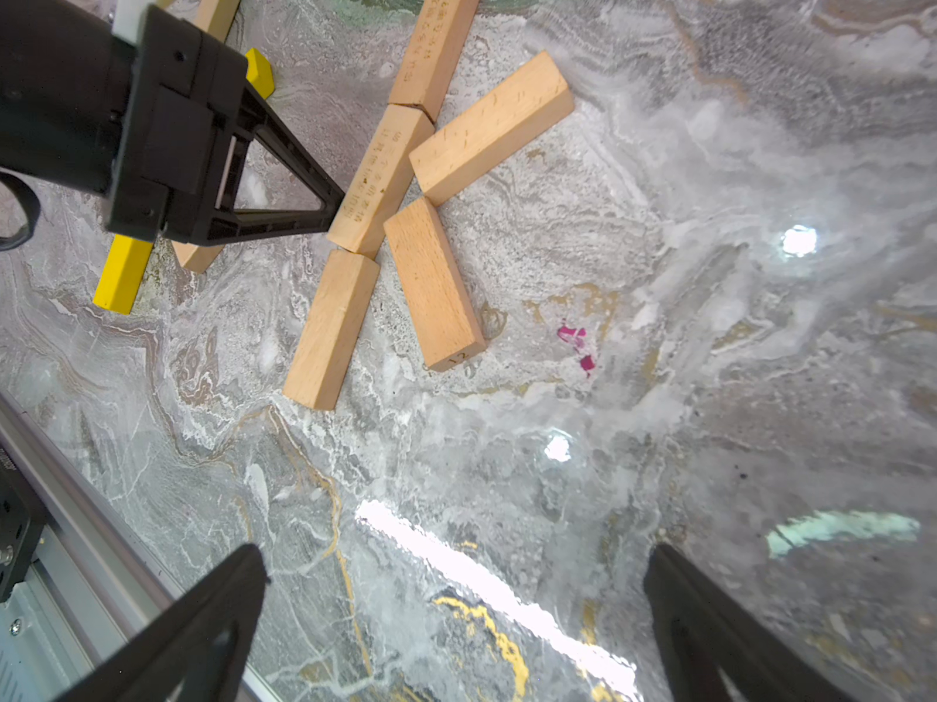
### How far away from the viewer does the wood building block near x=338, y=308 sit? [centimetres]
19.8 cm

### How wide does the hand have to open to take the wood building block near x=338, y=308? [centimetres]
2.8 cm

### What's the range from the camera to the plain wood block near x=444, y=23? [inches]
8.0 in

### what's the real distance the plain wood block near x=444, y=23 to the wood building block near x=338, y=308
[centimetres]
14.7 cm

